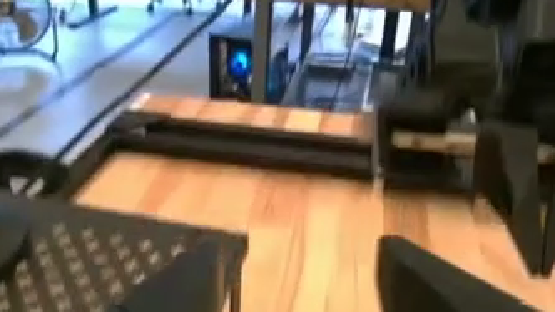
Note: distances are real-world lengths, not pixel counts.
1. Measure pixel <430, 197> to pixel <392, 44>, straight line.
260.0 centimeters
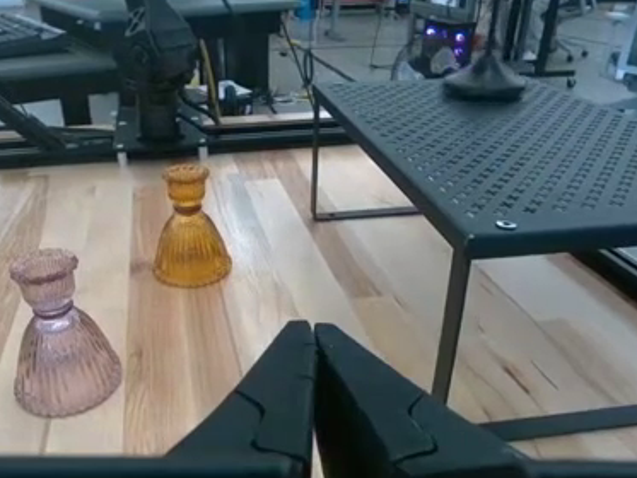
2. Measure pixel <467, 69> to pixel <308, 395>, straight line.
47.0 centimeters
